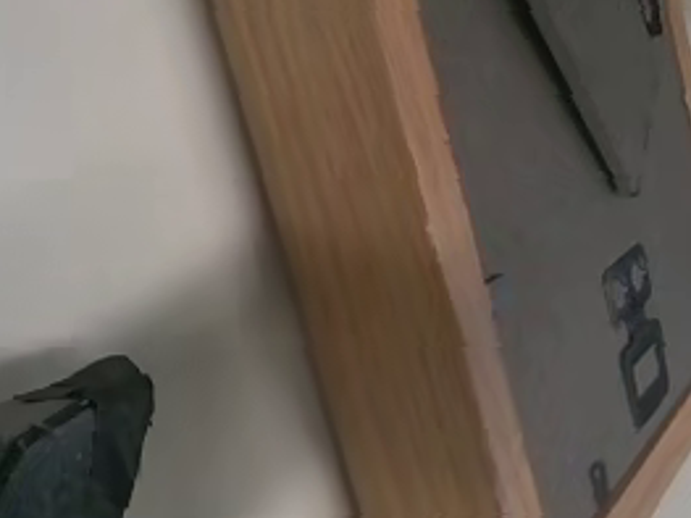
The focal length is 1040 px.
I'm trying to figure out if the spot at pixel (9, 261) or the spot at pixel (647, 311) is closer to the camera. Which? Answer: the spot at pixel (9, 261)
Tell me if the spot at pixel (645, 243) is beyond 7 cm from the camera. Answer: yes
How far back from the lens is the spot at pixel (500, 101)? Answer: 13 cm
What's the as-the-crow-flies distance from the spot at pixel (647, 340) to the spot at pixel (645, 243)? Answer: 2 cm
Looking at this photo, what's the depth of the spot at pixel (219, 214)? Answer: 12 cm
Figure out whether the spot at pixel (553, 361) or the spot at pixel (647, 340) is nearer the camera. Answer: the spot at pixel (553, 361)
